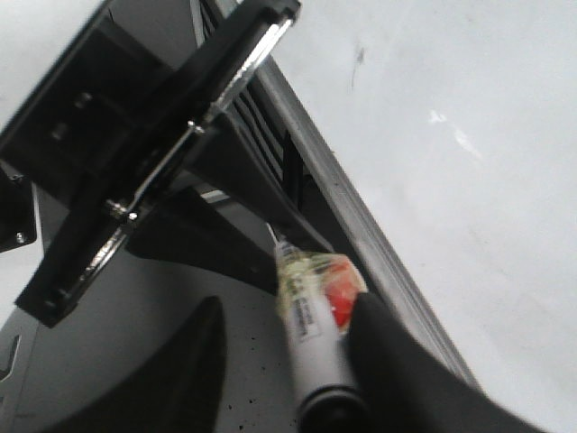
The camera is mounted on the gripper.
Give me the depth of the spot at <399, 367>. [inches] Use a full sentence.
The spot at <399, 367> has a depth from the camera of 3in.

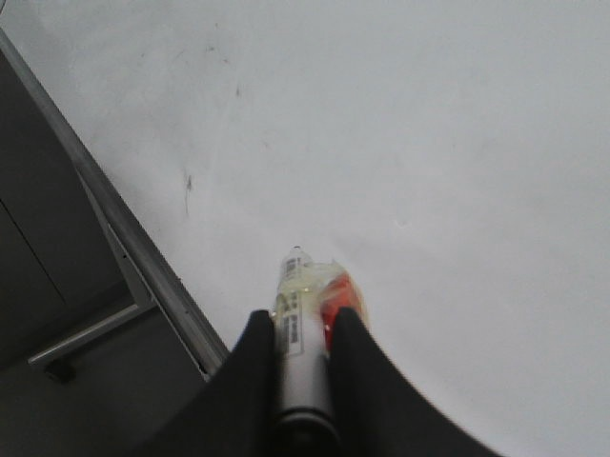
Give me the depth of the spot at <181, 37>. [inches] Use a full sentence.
The spot at <181, 37> has a depth from the camera of 14in.

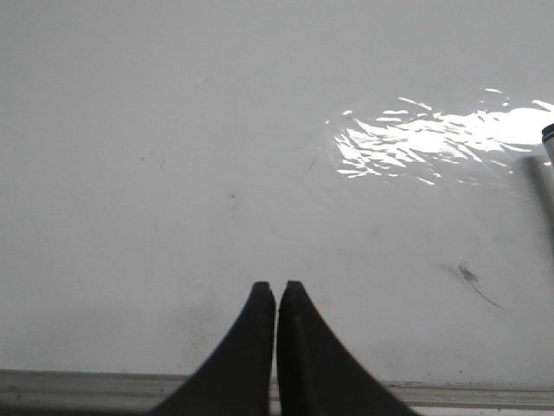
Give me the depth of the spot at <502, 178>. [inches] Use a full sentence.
The spot at <502, 178> has a depth from the camera of 10in.

